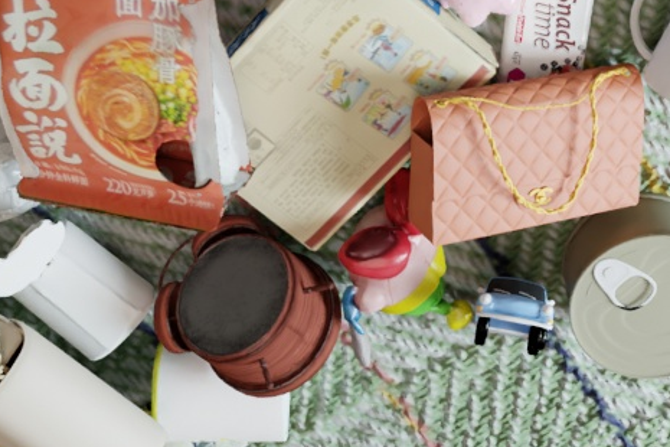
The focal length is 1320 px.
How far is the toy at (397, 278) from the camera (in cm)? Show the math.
Edge pixels: (389, 179), (459, 330)
True size ≈ 12.9 cm
Size in the image = sqrt((459 - 389)^2 + (330 - 179)^2) = 166 px
Distance = focal length * true size / size in the image = 1320 * 12.9 / 166 = 102.6 cm
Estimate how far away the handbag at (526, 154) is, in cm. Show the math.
Edge pixels: (410, 174), (642, 133)
True size ≈ 17.2 cm
Size in the image = sqrt((642 - 410)^2 + (174 - 133)^2) = 236 px
Distance = focal length * true size / size in the image = 1320 * 17.2 / 236 = 96.2 cm
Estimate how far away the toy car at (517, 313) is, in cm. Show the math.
Edge pixels: (475, 315), (554, 315)
True size ≈ 6.1 cm
Size in the image = 554 - 475 = 79 px
Distance = focal length * true size / size in the image = 1320 * 6.1 / 79 = 101.9 cm
